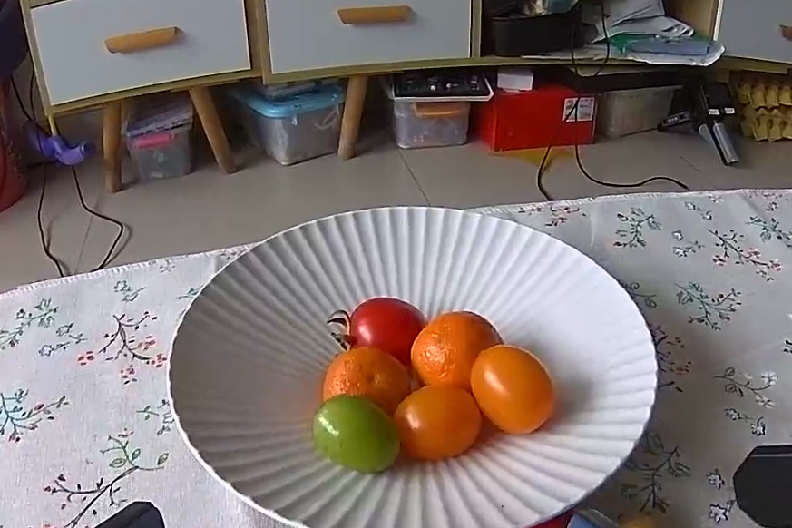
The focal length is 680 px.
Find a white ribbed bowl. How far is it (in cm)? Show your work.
Pixel: (251, 354)
Endpoints: (169, 376), (656, 376)
Apparent size = 656 − 169 = 487 px
Actual size ≈ 20.5 cm
Depth = focal length × actual size ÷ apparent size = 680 × 20.5 ÷ 487 = 28.6 cm
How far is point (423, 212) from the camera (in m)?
0.364
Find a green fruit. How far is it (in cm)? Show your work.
Pixel: (352, 432)
Endpoints: (314, 419), (398, 447)
Apparent size = √((398 − 314)² + (447 − 419)²) = 89 px
Actual size ≈ 3.4 cm
Depth = focal length × actual size ÷ apparent size = 680 × 3.4 ÷ 89 = 26.0 cm
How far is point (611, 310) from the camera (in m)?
0.301
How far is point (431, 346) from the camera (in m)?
0.286
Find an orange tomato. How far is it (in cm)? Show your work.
Pixel: (513, 390)
Endpoints: (492, 348), (533, 430)
Apparent size = √((533 − 492)² + (430 − 348)²) = 92 px
Actual size ≈ 3.7 cm
Depth = focal length × actual size ÷ apparent size = 680 × 3.7 ÷ 92 = 27.3 cm
